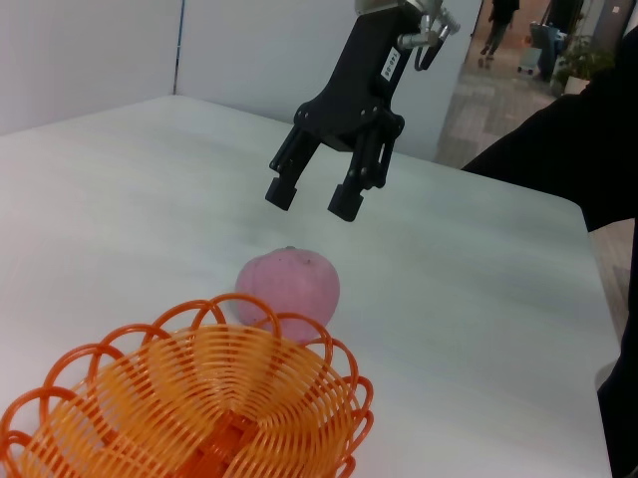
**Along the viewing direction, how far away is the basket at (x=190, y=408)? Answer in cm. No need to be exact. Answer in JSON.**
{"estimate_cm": 30}

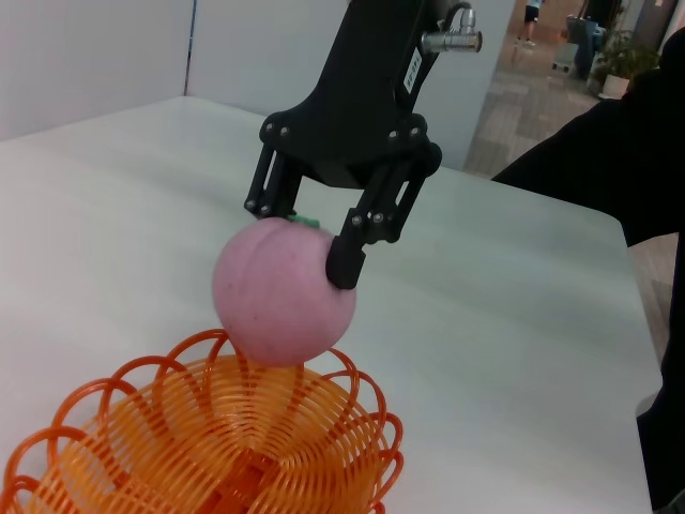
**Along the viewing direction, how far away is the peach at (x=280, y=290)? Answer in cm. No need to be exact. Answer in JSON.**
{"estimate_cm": 25}

